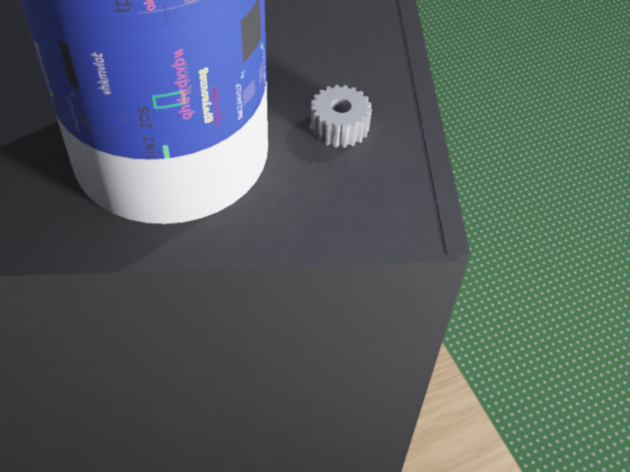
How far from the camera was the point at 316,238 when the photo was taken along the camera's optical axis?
34.0cm

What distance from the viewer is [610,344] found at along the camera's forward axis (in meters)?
1.939

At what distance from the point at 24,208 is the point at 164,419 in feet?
0.502

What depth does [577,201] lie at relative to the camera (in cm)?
220.5

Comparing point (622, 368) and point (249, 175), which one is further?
point (622, 368)

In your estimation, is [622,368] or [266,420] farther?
[622,368]

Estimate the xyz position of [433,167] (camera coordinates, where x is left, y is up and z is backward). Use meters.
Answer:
(-0.054, 0.031, -0.365)

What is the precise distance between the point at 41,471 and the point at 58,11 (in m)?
0.324

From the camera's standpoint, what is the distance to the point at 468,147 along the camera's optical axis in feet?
7.593

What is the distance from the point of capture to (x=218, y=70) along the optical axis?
0.947 ft

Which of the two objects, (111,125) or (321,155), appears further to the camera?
(321,155)

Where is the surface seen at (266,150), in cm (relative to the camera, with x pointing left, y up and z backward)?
(2.2, 3.8, -36.3)

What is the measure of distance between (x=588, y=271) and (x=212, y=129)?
190.9 cm

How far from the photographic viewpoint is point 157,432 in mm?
454

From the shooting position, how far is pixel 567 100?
2441 mm

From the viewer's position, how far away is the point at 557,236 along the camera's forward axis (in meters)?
2.130

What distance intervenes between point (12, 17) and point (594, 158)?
211.0 centimetres
